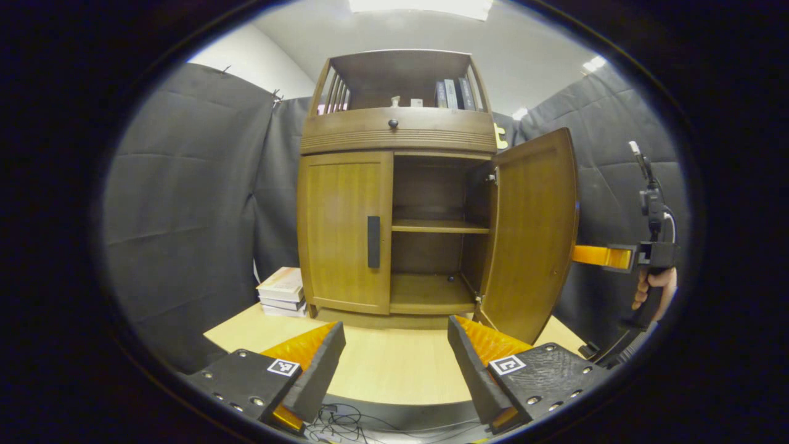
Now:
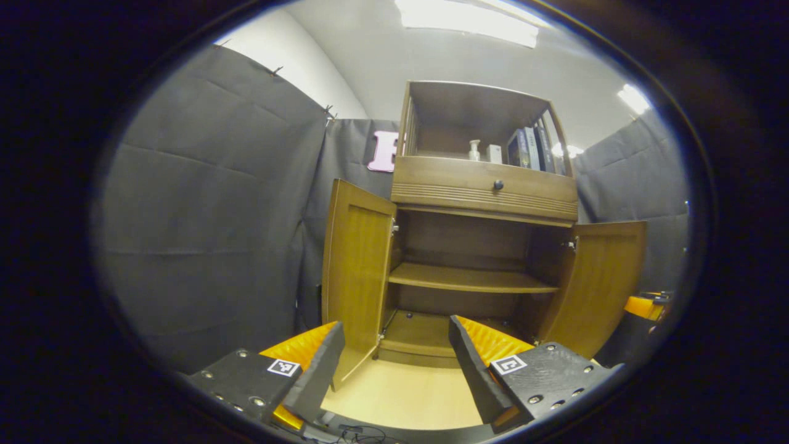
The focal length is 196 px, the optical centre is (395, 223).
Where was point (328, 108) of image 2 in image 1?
[275, 92]
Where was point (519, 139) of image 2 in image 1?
[438, 89]
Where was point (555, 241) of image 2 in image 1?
[481, 179]
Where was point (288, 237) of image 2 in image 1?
[240, 210]
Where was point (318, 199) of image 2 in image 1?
[265, 172]
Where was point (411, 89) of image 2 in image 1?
[331, 63]
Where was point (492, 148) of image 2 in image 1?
[413, 101]
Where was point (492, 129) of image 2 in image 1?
[422, 88]
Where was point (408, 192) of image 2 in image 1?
[312, 144]
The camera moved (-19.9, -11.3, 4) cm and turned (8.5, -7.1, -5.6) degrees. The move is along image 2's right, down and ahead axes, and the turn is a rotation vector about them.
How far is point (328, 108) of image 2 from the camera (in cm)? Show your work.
Same point in image 1: (275, 92)
Lens distortion: too large to triangulate
Depth ≈ 123.9 cm
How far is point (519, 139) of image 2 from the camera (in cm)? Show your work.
Same point in image 1: (438, 89)
Lens distortion: too large to triangulate
Depth ≈ 61.4 cm
